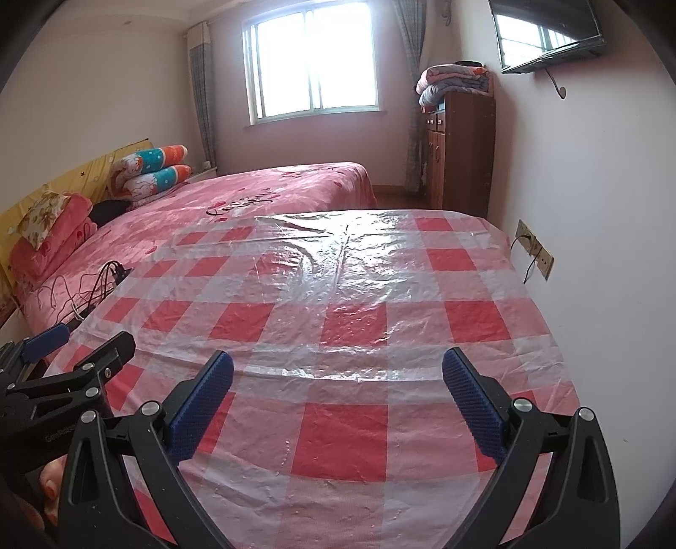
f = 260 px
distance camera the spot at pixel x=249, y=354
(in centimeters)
About 21.1 centimeters
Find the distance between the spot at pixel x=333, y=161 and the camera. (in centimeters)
About 249.4 centimeters
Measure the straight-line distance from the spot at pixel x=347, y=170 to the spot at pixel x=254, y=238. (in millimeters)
About 1112 millimeters
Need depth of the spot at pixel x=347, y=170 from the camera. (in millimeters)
About 1374 millimeters
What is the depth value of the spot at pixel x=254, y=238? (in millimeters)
About 420 millimeters
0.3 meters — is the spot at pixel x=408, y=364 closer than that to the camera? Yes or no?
Yes
